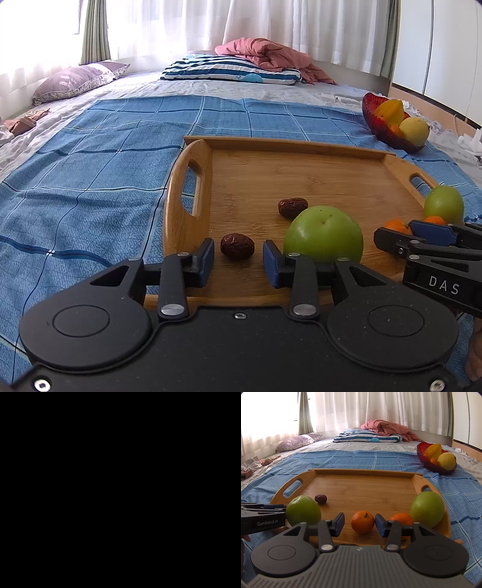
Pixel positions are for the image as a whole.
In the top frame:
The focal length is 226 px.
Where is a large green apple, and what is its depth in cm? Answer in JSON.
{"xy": [323, 238], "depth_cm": 12.6}
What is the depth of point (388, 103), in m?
0.481
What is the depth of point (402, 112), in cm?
46.1
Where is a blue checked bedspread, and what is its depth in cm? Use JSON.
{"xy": [90, 169], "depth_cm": 27.4}
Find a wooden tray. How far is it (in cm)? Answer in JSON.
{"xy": [301, 169], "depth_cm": 29.6}
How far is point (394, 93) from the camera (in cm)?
133.3
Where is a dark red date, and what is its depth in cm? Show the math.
Position in the image: (237, 246)
Opposite edges: (219, 247), (254, 247)
Size in pixels = 254 - 219 = 35 px
Real size: about 2.6 cm
Depth = focal length * real size / size in pixels = 226 * 2.6 / 35 = 16.8 cm
